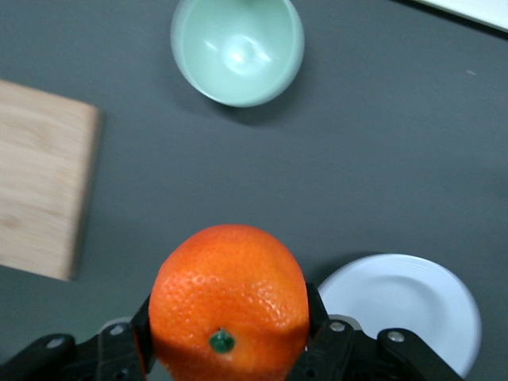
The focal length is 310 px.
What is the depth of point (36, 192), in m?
0.394
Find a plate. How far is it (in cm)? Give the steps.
Pixel: (409, 293)
Endpoints: (336, 271), (480, 334)
Size in pixels = √((480 - 336)² + (334 - 271)²) = 157 px
Physical size ≈ 21.1 cm
Distance from the camera = focal length × physical size / size in pixels = 310 × 21.1 / 157 = 41.7 cm
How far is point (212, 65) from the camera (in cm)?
36.6
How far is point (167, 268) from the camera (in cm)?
12.4
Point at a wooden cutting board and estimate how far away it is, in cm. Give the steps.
Pixel: (48, 130)
Endpoints: (21, 269), (51, 94)
Size in pixels = √((51 - 21)² + (269 - 94)²) = 178 px
Physical size ≈ 23.5 cm
Distance from the camera = focal length × physical size / size in pixels = 310 × 23.5 / 178 = 40.9 cm
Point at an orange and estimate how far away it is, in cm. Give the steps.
Pixel: (228, 309)
Endpoints: (149, 302), (307, 302)
Size in pixels = 307 - 149 = 158 px
Physical size ≈ 6.3 cm
Distance from the camera = focal length × physical size / size in pixels = 310 × 6.3 / 158 = 12.4 cm
